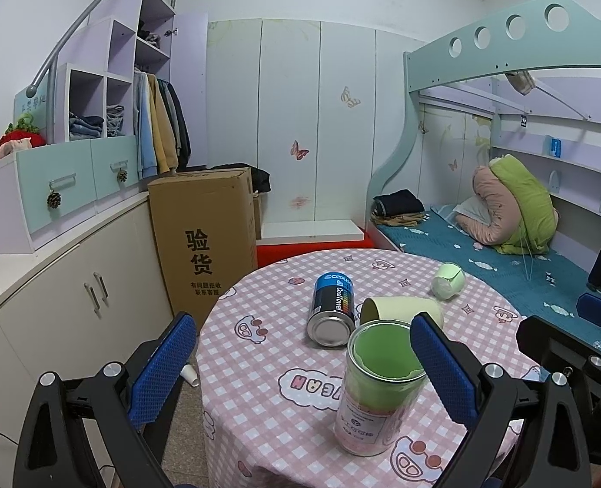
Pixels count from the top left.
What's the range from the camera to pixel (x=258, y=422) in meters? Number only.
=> 0.25
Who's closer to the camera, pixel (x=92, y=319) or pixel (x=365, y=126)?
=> pixel (x=92, y=319)
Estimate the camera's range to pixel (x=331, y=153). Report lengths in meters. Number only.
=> 1.76
